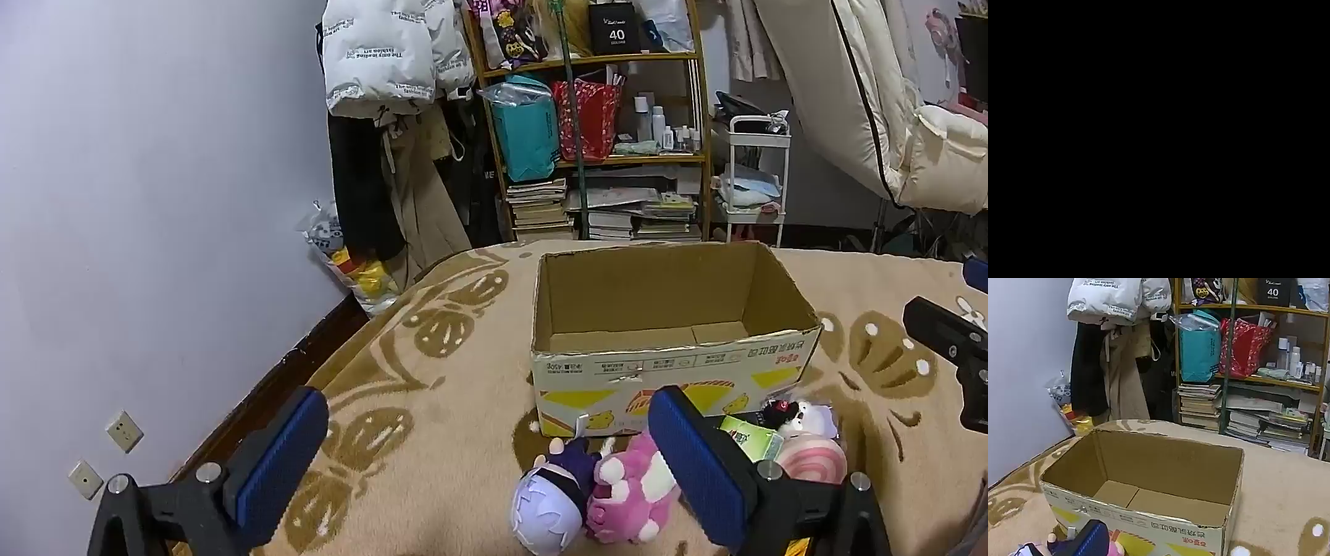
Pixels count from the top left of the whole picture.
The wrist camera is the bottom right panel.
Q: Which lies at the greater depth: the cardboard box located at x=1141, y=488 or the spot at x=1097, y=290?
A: The spot at x=1097, y=290
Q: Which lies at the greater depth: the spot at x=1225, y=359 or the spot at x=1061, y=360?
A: The spot at x=1061, y=360
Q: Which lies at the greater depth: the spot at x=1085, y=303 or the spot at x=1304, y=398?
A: The spot at x=1304, y=398
